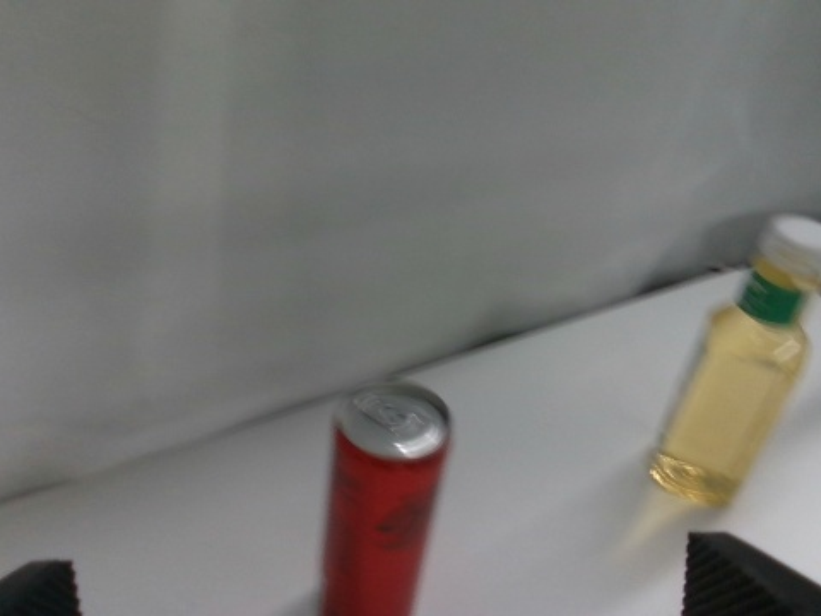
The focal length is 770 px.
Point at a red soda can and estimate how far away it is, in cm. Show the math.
Pixel: (394, 413)
Endpoints: (330, 496), (432, 504)
Span in the image = sqrt((432 - 330)^2 + (504 - 496)^2) = 102 px
Real span: about 4.4 cm
Depth = focal length * real span / span in the image = 770 * 4.4 / 102 = 33.2 cm
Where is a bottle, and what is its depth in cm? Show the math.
Pixel: (746, 370)
Endpoints: (691, 501), (807, 219)
Span in the image = sqrt((807 - 691)^2 + (501 - 219)^2) = 305 px
Real span: about 18.5 cm
Depth = focal length * real span / span in the image = 770 * 18.5 / 305 = 46.7 cm
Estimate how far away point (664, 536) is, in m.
0.46
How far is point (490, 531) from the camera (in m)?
0.45
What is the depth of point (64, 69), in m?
0.32
